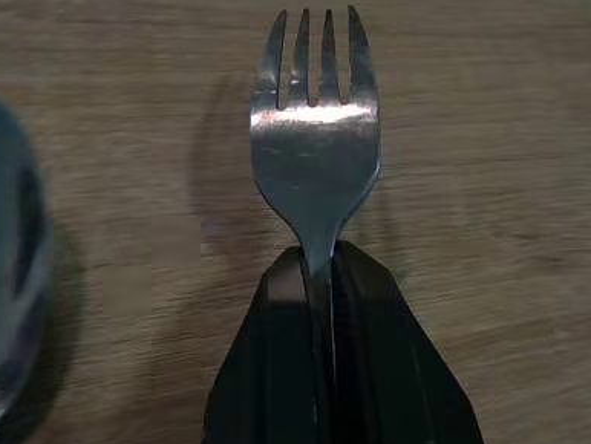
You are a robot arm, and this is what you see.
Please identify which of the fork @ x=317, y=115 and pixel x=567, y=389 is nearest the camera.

fork @ x=317, y=115

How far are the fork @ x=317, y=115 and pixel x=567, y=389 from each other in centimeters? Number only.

8.7

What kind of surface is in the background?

A brown wood-grain surface

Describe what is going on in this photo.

A shiny metal fork is held by its handle between two black gripper fingers, with its four tines pointing toward the top of the photo. Below it is a brown surface with a wood grain. Part of a shiny, curved, greyish object shows at the left edge, and the lighting is dim.

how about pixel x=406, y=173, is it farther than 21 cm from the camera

Nope.

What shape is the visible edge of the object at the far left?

Curved, like part of a circle or oval

